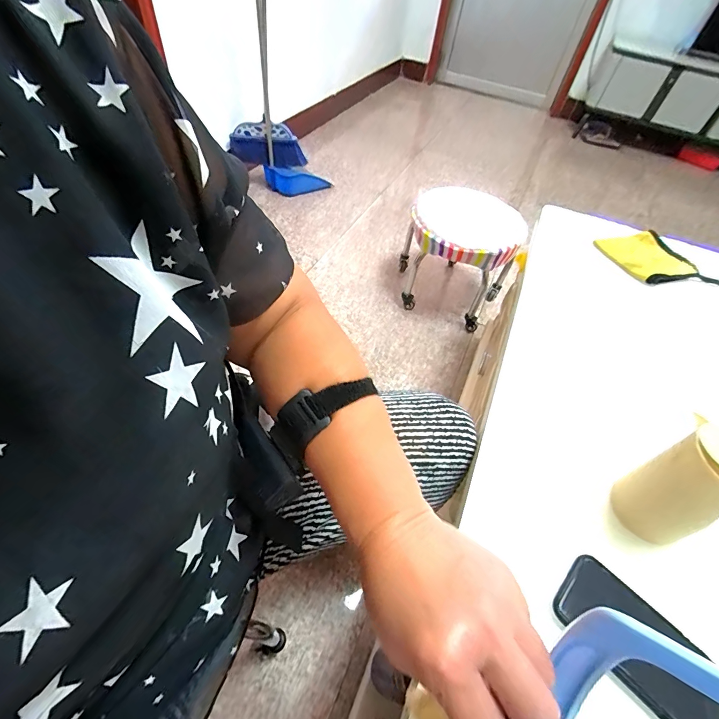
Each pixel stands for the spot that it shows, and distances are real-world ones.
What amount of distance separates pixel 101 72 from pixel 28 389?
141 mm

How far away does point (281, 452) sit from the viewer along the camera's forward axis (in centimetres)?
28.8

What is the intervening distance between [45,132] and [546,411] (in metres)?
1.053

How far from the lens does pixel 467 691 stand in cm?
17.4

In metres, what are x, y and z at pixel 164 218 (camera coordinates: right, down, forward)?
(-0.100, -0.072, 0.190)

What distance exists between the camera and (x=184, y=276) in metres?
0.213

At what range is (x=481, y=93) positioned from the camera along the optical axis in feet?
7.141

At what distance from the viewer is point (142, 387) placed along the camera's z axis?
19.1cm

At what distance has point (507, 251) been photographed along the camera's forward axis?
970 millimetres

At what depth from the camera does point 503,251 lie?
97.0 centimetres

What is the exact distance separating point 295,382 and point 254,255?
0.098 meters

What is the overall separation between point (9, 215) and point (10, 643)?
181 mm

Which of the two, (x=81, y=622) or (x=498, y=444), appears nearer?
(x=81, y=622)

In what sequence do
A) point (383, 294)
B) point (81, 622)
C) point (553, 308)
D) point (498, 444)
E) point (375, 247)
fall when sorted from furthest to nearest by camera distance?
point (375, 247)
point (383, 294)
point (498, 444)
point (553, 308)
point (81, 622)

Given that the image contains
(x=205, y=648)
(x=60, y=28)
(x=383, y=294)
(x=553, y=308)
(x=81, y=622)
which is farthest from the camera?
(x=383, y=294)

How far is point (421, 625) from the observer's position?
0.185m

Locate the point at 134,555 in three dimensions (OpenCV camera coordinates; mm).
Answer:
(-113, 99, 187)

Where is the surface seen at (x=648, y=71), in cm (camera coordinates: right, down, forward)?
(129.6, -128.9, 165.9)

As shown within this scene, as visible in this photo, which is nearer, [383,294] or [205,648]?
[205,648]

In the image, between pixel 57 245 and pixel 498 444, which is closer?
pixel 57 245

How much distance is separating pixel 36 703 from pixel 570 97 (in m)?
2.921

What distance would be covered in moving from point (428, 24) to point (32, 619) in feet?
9.567

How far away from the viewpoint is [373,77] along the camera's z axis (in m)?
2.150
